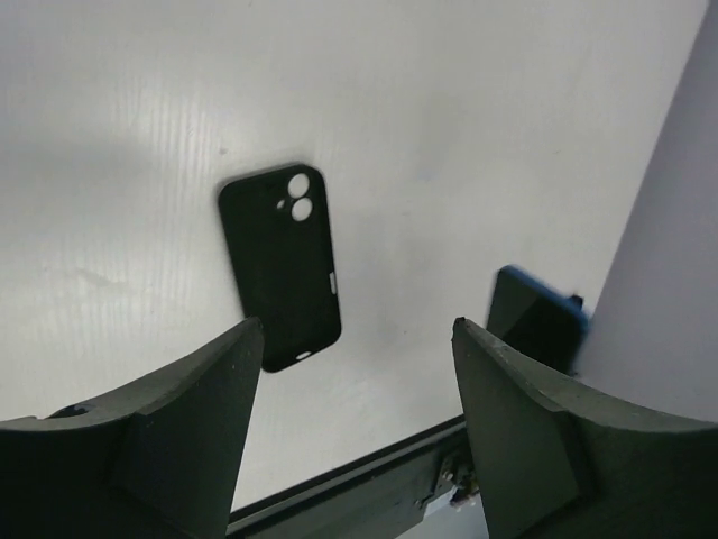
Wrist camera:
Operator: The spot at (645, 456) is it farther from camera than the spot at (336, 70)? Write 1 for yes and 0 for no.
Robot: 0
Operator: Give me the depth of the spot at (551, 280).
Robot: 60.5 centimeters
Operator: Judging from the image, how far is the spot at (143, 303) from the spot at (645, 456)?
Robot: 27.6 centimeters
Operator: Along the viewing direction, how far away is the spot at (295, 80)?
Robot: 27.8 centimeters
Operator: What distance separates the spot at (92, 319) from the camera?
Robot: 25.4 centimeters
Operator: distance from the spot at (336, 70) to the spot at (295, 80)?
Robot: 3.2 centimeters
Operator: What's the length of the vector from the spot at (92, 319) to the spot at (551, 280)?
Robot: 54.6 centimeters
